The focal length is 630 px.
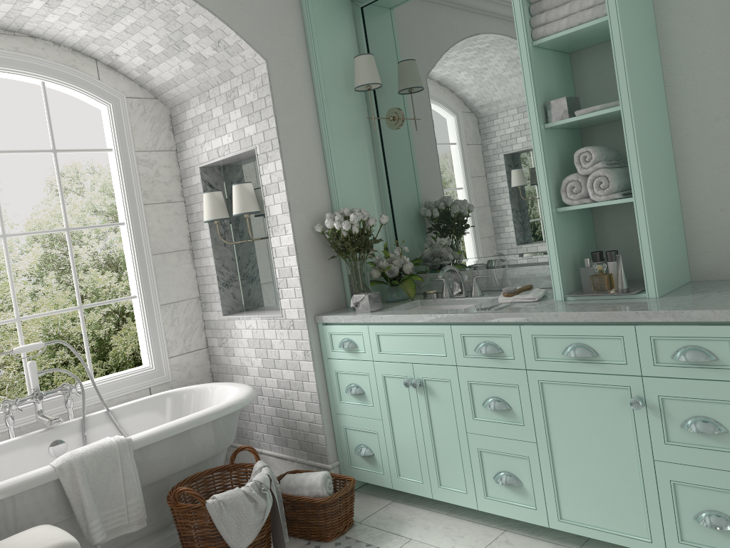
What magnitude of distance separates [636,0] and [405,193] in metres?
1.85

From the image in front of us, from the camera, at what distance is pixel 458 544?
3.17 meters

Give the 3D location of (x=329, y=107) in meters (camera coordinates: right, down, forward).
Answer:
(-0.23, -0.92, 4.15)

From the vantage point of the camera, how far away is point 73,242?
29.9 feet

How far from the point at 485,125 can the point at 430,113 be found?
0.42 meters

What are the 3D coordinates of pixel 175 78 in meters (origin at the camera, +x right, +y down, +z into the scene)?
(-1.31, -1.16, 4.36)

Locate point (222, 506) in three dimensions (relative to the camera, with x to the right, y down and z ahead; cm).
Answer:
(-66, 120, 292)

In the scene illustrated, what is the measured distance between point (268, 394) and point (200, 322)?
0.85m

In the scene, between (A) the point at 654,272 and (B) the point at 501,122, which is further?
(B) the point at 501,122

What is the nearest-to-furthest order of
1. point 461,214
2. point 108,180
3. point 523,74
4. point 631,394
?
1. point 631,394
2. point 523,74
3. point 461,214
4. point 108,180

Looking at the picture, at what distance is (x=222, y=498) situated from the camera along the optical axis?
2940 mm

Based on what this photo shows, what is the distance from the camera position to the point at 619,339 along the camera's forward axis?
2.64 m

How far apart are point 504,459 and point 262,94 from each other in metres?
2.54

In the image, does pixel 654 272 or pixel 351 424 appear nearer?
pixel 654 272

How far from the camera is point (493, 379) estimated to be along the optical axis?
310 centimetres

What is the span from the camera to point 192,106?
4506 millimetres

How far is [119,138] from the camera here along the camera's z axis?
4429 millimetres

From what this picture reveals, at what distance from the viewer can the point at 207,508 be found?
9.61 feet

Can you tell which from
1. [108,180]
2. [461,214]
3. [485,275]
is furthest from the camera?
[108,180]

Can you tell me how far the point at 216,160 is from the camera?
14.4ft

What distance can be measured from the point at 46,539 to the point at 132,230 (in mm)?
2332

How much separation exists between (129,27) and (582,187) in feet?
9.40
